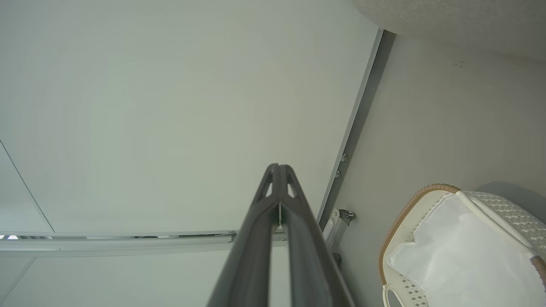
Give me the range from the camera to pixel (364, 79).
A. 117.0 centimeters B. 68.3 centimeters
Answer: B. 68.3 centimeters
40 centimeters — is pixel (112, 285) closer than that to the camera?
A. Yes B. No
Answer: B. No
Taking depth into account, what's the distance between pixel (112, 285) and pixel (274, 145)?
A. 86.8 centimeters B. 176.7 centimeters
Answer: A. 86.8 centimeters
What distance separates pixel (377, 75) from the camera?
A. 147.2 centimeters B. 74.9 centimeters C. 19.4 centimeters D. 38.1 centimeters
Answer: B. 74.9 centimeters
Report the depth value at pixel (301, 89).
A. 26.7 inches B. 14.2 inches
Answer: A. 26.7 inches
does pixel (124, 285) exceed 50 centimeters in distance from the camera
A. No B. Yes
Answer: B. Yes
